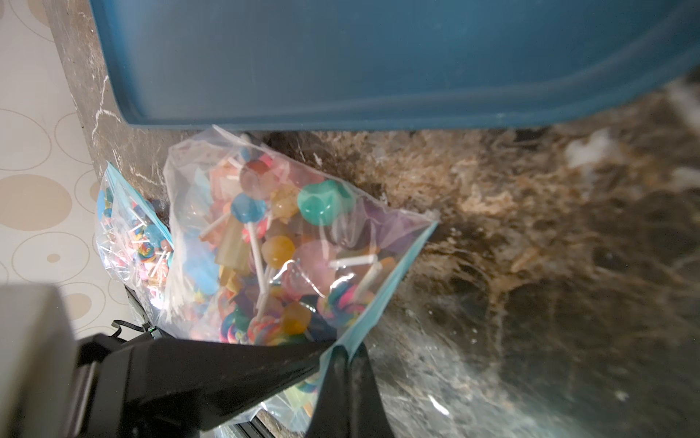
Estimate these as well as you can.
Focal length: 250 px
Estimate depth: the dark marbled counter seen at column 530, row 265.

2.9 in.

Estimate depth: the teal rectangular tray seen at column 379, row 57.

3.2 in.

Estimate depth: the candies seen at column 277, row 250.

4.5 in.

